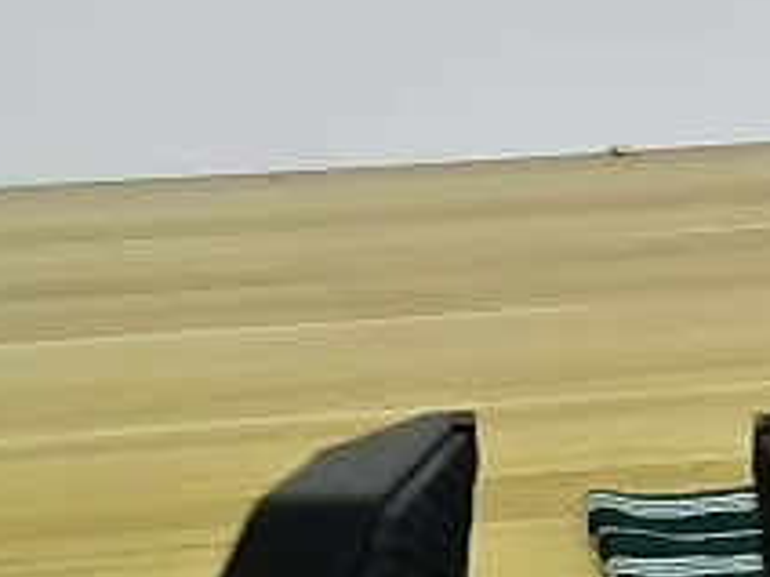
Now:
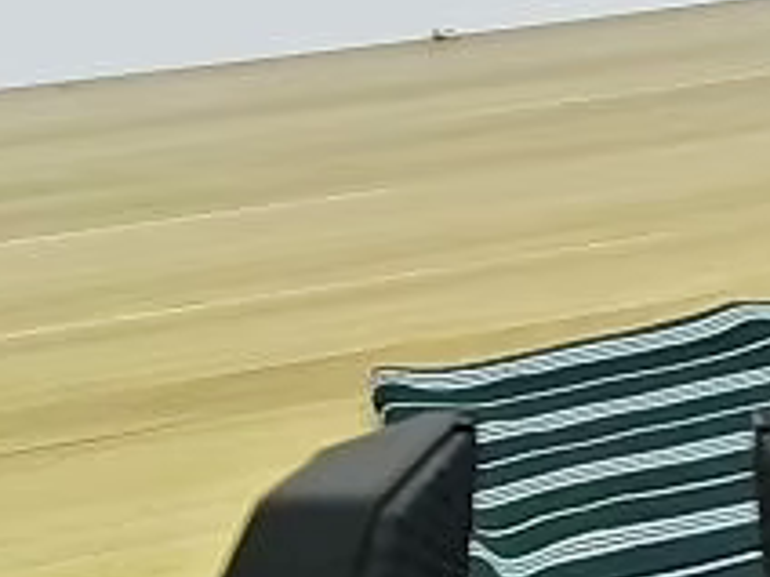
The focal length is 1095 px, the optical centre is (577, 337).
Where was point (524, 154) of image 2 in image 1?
[709, 281]
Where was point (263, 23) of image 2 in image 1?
[457, 128]
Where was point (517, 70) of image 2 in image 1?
[697, 192]
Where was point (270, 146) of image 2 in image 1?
[467, 253]
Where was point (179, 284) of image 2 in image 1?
[392, 386]
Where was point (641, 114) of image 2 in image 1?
out of view
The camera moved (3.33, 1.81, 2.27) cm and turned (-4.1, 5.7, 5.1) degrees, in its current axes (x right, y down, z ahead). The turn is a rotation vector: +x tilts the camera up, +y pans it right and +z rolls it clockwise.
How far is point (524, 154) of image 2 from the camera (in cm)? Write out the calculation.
Same point in image 1: (709, 281)
Lens distortion: small
Corrected for the turn = (709, 281) rotated by (4.1, -5.7, -5.1) degrees = (591, 196)
Disparity in x = 591 - 524 = 67 px
Pixels from centre = 591 - 577 = 14 px
Depth = (focal length * move right - pixels from centre * move ahead) / disparity = (1095 * 3.33 - 14 * 2.27) / 67 = (3646.35 - 31.78) / 67 = 3614.57 / 67 = 53.9 cm
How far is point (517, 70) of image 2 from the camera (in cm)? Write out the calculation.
Same point in image 1: (697, 192)
Lens distortion: small
Corrected for the turn = (697, 192) rotated by (4.1, -5.7, -5.1) degrees = (572, 107)
Disparity in x = 572 - 517 = 55 px
Pixels from centre = 572 - 577 = -5 px
Depth = (focal length * move right - pixels from centre * move ahead) / disparity = (1095 * 3.33 - (-5) * 2.27) / 55 = (3646.35 - (-11.35)) / 55 = 3657.7 / 55 = 66.5 cm
